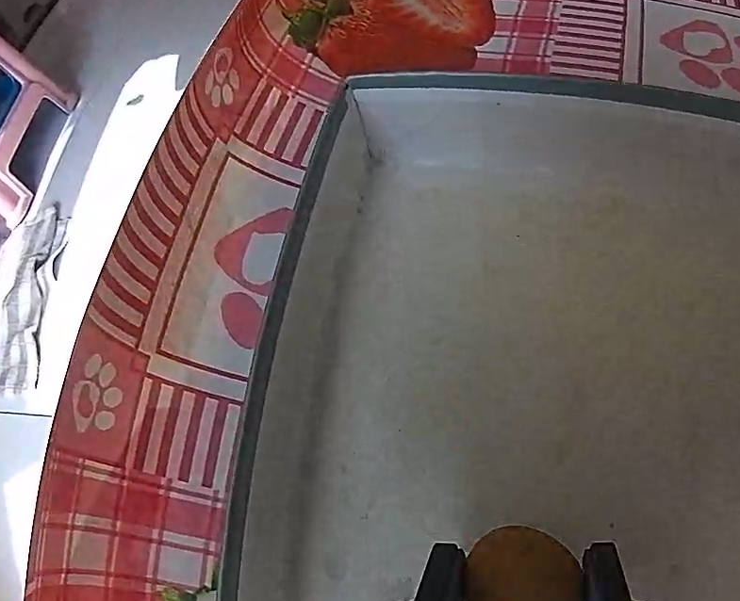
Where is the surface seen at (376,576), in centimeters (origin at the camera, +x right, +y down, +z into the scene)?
(-0.1, 6.6, 13.1)

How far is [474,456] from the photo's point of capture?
0.448 ft

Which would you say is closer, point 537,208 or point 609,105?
point 609,105

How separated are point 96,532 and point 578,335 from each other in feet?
0.433

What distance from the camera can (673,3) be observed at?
0.640 feet

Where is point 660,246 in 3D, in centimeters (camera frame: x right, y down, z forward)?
(7.9, -1.7, 14.7)

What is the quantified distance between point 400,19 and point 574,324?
5.56 inches

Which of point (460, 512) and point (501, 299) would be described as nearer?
point (460, 512)

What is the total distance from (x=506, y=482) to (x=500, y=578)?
0.099ft

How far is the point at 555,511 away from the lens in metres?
0.126

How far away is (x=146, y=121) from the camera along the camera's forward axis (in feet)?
3.712

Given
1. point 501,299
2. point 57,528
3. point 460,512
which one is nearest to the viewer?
point 57,528

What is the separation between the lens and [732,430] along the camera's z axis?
4.77 inches

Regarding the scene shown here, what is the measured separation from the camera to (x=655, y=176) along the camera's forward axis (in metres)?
0.156

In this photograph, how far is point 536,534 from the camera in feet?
0.364

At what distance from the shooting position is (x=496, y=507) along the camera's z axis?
13.0 cm

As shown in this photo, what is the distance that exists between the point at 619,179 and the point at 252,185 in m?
0.108

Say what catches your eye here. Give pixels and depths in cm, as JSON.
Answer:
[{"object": "tray", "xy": [294, 297], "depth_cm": 13.2}, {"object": "yellow fruit", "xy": [525, 586], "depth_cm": 10.2}]
